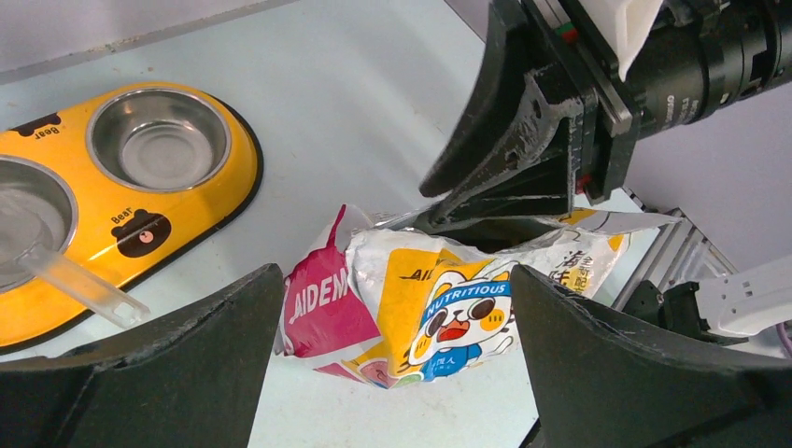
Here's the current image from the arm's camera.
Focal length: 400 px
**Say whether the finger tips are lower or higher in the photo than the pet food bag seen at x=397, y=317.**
Higher.

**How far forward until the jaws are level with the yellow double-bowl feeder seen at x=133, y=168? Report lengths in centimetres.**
25.8 cm.

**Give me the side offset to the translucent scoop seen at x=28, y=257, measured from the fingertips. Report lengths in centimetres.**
Left: 31.8 cm.

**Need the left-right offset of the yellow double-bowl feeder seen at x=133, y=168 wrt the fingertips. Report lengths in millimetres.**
Left: 300 mm.

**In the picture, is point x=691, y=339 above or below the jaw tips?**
Below.

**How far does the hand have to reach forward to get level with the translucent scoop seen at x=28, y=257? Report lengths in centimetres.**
11.7 cm.

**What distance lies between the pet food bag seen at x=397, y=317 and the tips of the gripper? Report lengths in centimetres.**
12.6 cm.

